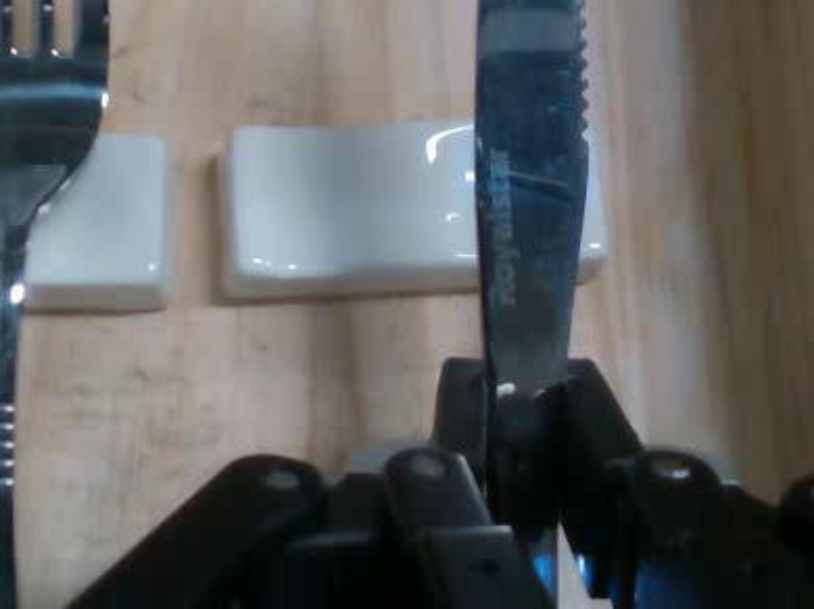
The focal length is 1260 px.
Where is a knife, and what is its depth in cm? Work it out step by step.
Position in the image: (531, 153)
Edges: (477, 157), (588, 159)
Size in pixels = √((588 − 477)² + (159 − 157)²) = 111 px
Real size ≈ 1.5 cm
Distance = focal length × real size ÷ size in pixels = 1260 × 1.5 ÷ 111 = 17.0 cm
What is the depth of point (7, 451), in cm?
22.6
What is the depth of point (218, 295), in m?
0.253
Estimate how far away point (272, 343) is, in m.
0.251
